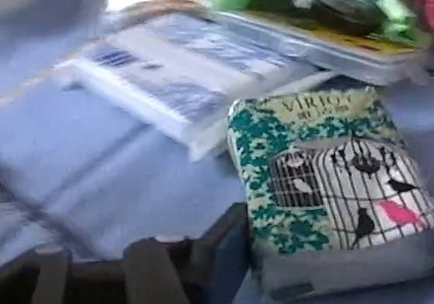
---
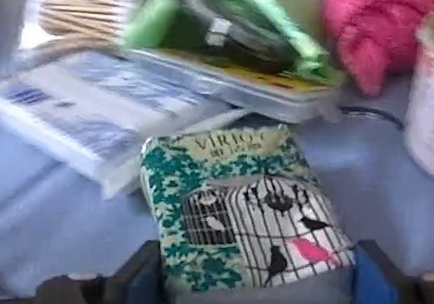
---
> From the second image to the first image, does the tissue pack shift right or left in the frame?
right
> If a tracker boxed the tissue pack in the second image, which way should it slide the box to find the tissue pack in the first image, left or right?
right
